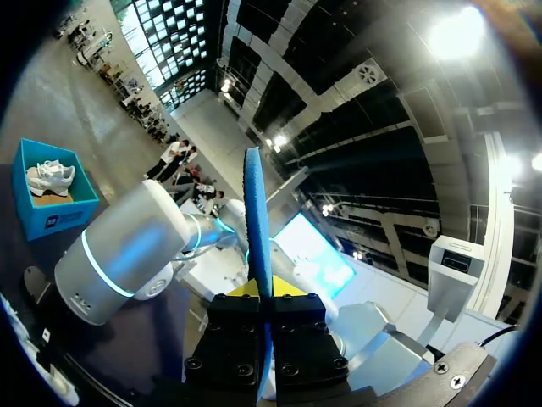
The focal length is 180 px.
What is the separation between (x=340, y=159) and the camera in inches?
194.42

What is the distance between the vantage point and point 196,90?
21.943 ft

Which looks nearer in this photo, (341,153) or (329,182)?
(341,153)

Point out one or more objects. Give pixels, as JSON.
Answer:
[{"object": "insole", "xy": [256, 212]}]

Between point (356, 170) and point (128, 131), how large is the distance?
7.273 meters

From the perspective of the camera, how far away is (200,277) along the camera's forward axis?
246.2 centimetres

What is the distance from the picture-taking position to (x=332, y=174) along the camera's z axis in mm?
5597

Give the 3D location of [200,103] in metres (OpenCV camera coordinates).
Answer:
(-3.209, -4.825, 6.873)

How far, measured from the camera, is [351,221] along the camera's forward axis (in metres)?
6.208

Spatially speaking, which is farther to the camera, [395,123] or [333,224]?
[333,224]

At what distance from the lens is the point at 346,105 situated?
3.511 meters

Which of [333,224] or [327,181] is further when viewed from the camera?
[333,224]

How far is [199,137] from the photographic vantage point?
6895 millimetres

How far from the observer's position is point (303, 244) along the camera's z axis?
6.385ft

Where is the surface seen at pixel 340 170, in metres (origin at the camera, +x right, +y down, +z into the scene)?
(2.212, -1.145, 5.164)

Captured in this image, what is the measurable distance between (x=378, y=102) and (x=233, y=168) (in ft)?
19.778

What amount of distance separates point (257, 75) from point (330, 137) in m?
3.287

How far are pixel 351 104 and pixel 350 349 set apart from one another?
447.5cm
